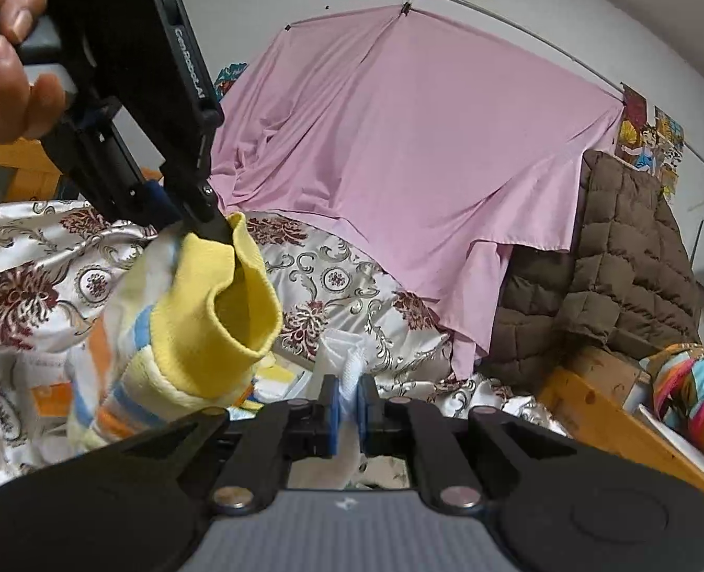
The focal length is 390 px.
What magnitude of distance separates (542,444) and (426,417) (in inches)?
1.16

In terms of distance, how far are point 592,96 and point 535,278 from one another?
2.914 ft

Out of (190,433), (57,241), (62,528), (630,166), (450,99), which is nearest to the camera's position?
(62,528)

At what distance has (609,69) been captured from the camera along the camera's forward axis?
1.161 metres

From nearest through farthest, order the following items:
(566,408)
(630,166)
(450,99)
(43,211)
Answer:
(43,211)
(566,408)
(630,166)
(450,99)

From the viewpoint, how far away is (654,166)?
1.149 metres

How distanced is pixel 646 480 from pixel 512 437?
0.035 m

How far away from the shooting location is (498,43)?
3.852 ft

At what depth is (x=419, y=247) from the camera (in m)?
1.173

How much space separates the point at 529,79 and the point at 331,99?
0.724m

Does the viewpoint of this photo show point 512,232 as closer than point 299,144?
Yes

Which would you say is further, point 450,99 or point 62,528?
point 450,99

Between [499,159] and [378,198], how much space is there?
1.399 ft

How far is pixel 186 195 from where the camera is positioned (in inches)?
6.71

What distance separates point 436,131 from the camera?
3.900ft

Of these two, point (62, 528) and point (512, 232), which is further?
point (512, 232)

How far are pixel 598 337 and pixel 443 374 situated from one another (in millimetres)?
335

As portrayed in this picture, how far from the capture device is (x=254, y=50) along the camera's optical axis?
4.136 feet

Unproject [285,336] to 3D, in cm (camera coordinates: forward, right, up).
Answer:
(72.4, -12.5, -9.6)

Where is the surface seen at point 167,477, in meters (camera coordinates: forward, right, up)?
(0.056, -0.032, -0.033)

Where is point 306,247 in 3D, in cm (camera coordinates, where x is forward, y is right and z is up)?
(86.6, -10.1, 8.8)

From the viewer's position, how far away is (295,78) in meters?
1.223

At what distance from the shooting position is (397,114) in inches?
46.98
